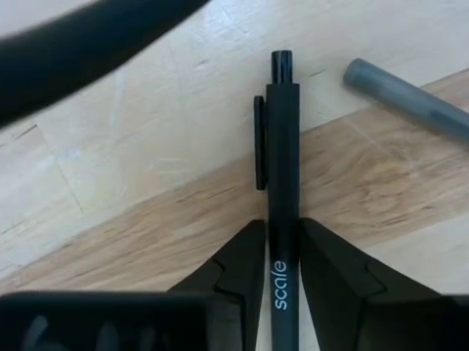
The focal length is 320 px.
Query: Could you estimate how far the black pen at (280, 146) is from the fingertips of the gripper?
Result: 3.2 cm
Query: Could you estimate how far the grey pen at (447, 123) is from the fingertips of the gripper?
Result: 6.3 cm
